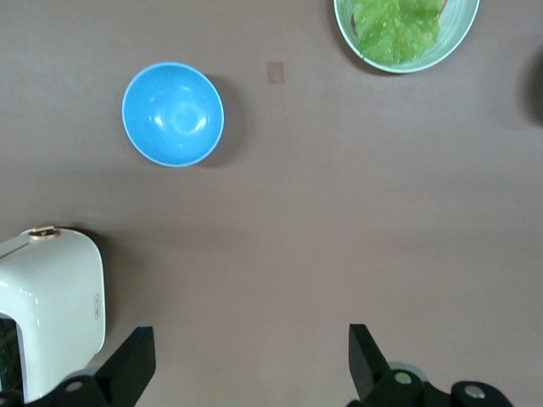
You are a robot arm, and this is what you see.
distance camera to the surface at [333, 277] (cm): 56
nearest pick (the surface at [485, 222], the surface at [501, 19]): surface at [501, 19]
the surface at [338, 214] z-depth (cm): 53
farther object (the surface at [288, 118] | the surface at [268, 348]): surface at [268, 348]
